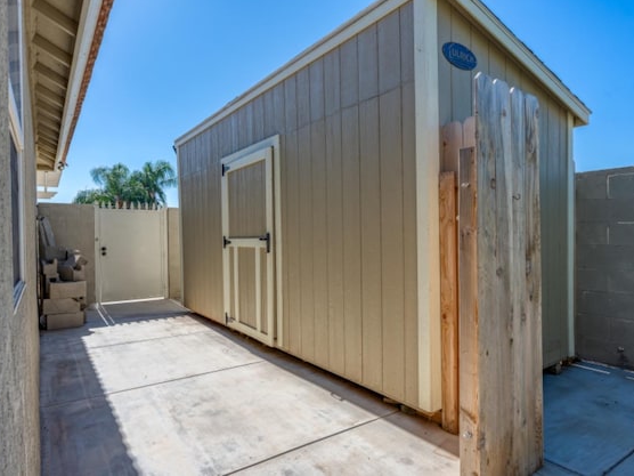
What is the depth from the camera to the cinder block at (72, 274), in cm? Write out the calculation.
Edges: (58, 273), (85, 273)
Actual size across the view ≈ 37.8 cm
Apparent size = 85 − 58 = 27 px
Focal length ≈ 390 px
Depth = focal length × actual size ÷ apparent size = 390 × 37.8 ÷ 27 = 546.0 cm
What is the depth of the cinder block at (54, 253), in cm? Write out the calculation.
Edges: (41, 253), (67, 253)
Actual size across the view ≈ 39.9 cm
Apparent size = 67 − 41 = 26 px
Depth = focal length × actual size ÷ apparent size = 390 × 39.9 ÷ 26 = 598.5 cm
